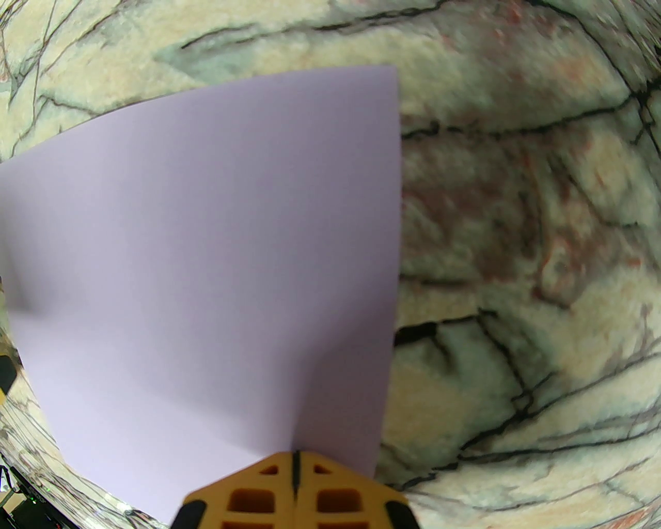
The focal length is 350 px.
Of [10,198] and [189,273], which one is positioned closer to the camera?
[189,273]

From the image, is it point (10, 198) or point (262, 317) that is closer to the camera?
point (262, 317)

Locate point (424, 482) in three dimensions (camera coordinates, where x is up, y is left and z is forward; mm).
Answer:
(-63, -37, 82)

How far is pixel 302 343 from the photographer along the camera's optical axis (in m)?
0.082

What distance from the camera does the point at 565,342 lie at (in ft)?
0.200

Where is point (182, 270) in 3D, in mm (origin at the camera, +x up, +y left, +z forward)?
(-1, 31, 88)

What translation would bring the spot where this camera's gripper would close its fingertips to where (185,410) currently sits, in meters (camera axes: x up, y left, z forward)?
(0.003, 0.039, 0.012)

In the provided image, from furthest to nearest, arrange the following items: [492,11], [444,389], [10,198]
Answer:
[10,198]
[444,389]
[492,11]

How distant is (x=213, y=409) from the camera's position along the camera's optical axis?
0.097 m

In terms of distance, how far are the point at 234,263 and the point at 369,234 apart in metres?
0.033

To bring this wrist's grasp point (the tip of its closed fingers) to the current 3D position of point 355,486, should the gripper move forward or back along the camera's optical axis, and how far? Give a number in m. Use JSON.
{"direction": "back", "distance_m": 0.024}

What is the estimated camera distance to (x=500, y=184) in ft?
0.195

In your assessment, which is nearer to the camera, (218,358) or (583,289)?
(583,289)

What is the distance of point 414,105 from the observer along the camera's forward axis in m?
0.061

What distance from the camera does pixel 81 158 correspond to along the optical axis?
9.3 centimetres

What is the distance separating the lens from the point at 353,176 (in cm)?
6.9

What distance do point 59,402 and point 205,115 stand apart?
16.7 cm

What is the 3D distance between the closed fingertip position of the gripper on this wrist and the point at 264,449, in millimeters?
15

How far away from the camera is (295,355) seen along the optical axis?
83mm

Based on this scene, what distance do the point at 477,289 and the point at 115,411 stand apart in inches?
5.38

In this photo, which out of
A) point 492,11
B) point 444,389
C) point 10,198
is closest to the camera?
point 492,11

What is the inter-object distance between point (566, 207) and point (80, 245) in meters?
0.140

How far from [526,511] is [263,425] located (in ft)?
0.321

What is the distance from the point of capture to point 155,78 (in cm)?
7.7

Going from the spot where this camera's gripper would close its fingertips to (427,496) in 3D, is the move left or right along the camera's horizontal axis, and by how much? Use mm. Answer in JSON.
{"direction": "right", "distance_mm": 37}

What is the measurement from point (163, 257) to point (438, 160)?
7.2 cm

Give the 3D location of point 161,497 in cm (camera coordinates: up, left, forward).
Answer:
(-11.1, 6.7, 12.9)
